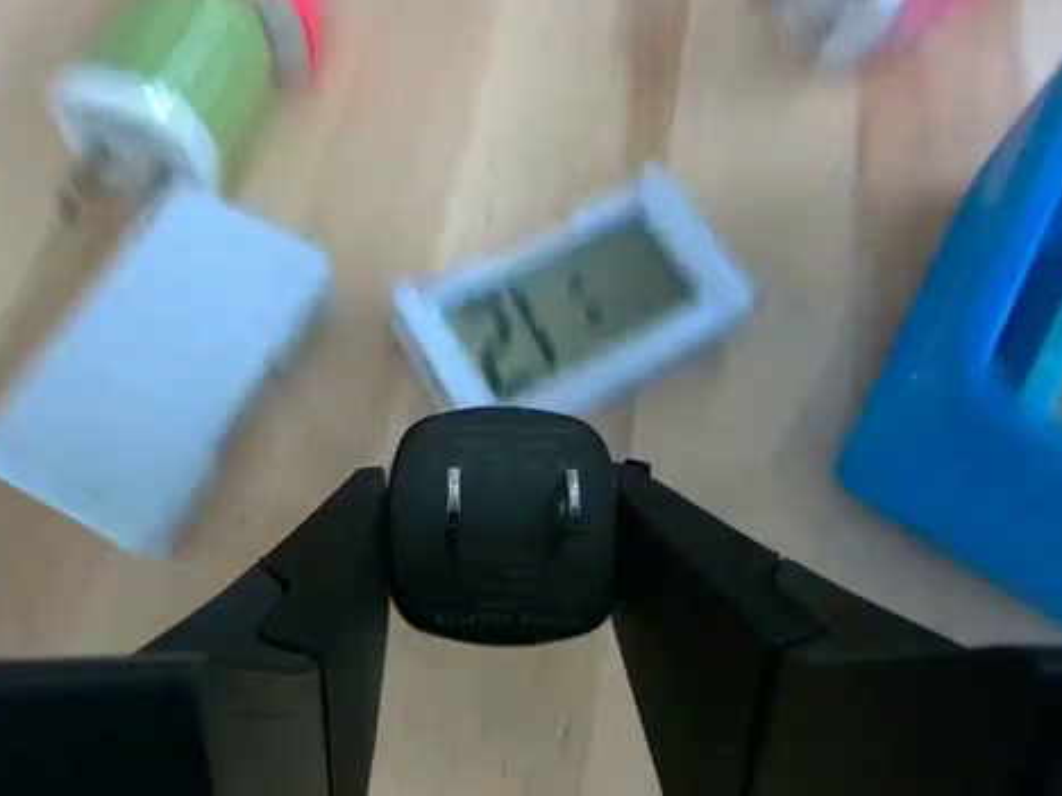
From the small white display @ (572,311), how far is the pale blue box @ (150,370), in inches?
3.0 in.
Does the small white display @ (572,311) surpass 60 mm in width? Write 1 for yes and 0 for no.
0
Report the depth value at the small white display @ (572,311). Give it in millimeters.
140 mm.
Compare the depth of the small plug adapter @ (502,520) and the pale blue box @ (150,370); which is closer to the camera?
The small plug adapter.
